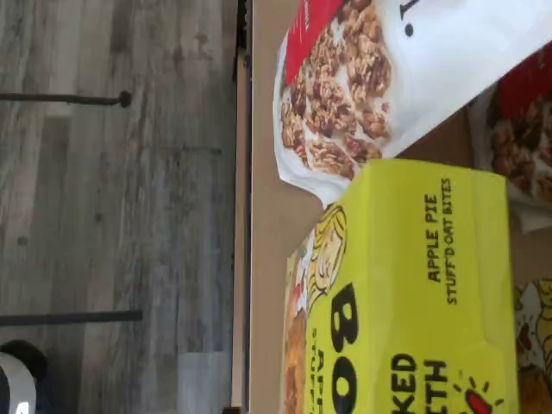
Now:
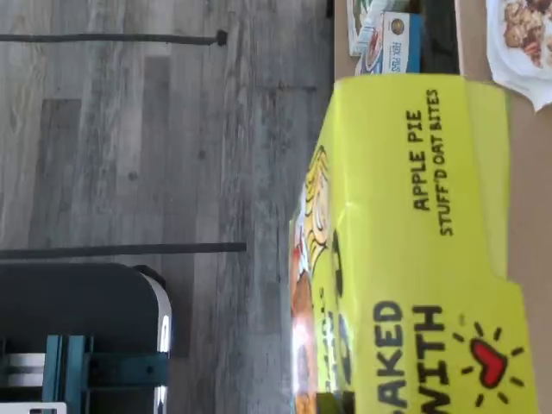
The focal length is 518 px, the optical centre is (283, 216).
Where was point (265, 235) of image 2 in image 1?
[163, 301]
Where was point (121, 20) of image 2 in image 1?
[20, 79]
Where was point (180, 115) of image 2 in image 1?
[78, 176]
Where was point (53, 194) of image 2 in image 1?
out of view
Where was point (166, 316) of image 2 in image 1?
[24, 403]
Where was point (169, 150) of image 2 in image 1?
[63, 213]
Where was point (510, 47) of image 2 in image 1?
[286, 146]
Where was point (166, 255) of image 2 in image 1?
[54, 326]
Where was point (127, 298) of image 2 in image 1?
out of view
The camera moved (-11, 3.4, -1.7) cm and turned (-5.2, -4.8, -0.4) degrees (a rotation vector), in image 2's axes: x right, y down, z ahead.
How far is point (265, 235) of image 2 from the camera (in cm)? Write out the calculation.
Same point in image 1: (163, 301)
Lens distortion: small
Corrected for the turn = (163, 301) rotated by (5.2, 4.8, 0.4) degrees = (209, 252)
Shift in x = 209 - 265 = -56 px
Pixels from centre = 209 - 283 = -74 px
Depth = (focal length * move right - pixels from centre * move ahead) / shift = (518 * (-11) - (-74) * (-1.7)) / (-56) = (-5698 - 125.8) / (-56) = -5823.8 / (-56) = 104.0 cm
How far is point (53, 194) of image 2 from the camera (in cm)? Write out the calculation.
Same point in image 1: out of view, so can't triangulate
Depth: about 106.5 cm
